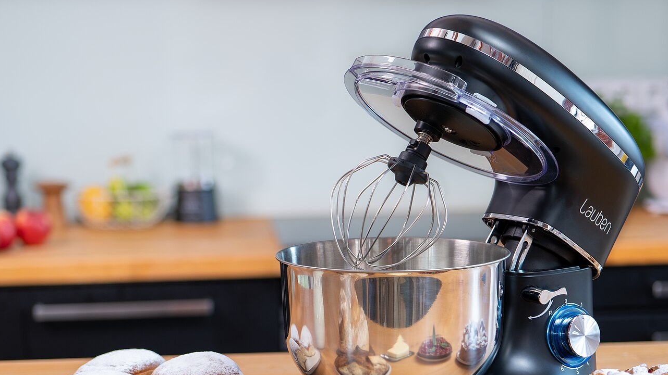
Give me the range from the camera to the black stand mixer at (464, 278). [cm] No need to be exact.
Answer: 137 centimeters
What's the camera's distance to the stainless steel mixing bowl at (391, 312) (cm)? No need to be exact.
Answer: 136 centimeters
